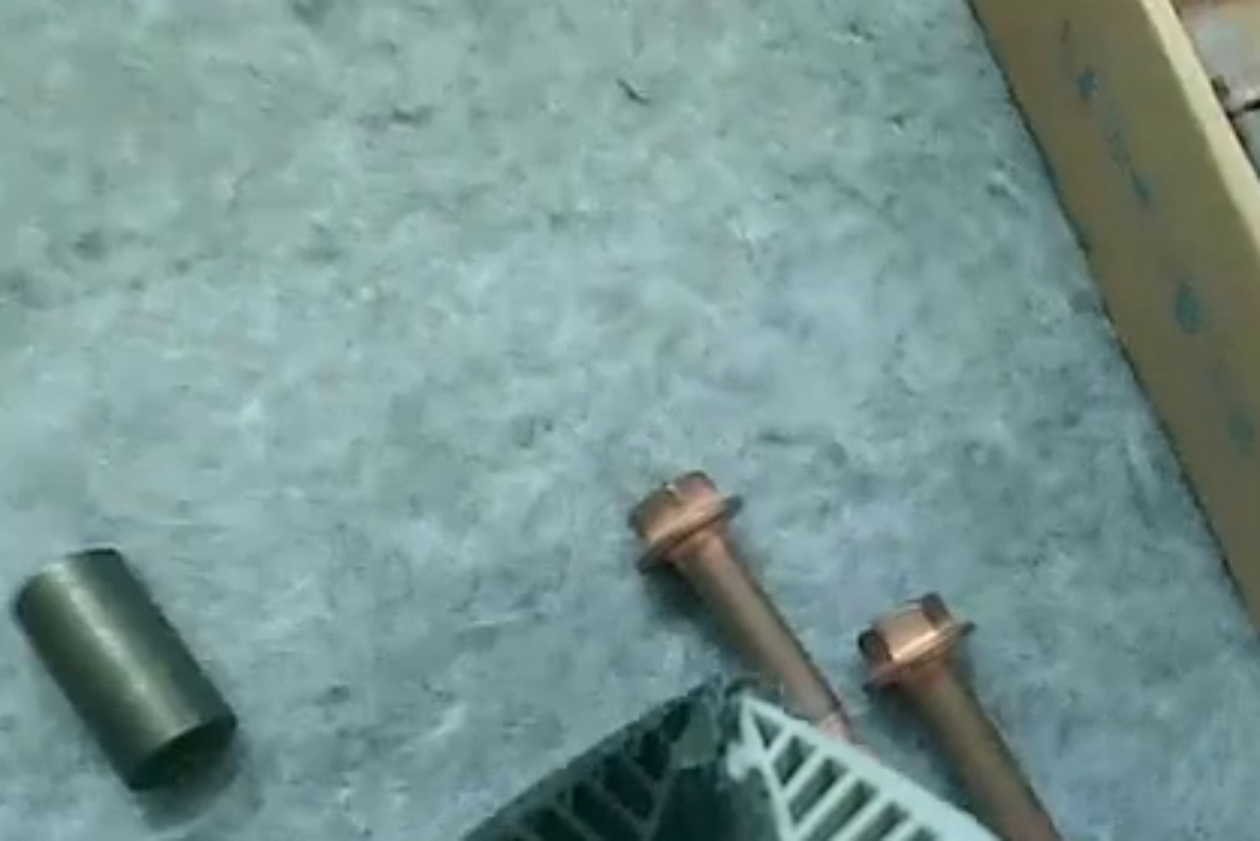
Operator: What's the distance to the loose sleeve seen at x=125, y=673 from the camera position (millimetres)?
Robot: 200
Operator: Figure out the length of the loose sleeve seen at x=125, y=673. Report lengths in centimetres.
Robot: 3.8
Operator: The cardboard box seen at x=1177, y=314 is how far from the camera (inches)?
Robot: 9.0
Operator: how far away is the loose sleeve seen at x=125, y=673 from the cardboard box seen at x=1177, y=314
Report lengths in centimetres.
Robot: 17.5
